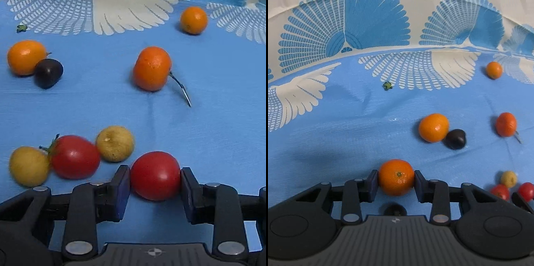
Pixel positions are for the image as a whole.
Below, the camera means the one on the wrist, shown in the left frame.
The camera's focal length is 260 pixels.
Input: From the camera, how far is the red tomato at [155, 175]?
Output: Roughly 0.131 metres.
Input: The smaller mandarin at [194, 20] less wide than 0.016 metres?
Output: No.
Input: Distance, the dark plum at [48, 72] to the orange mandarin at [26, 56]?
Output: The distance is about 0.033 metres.
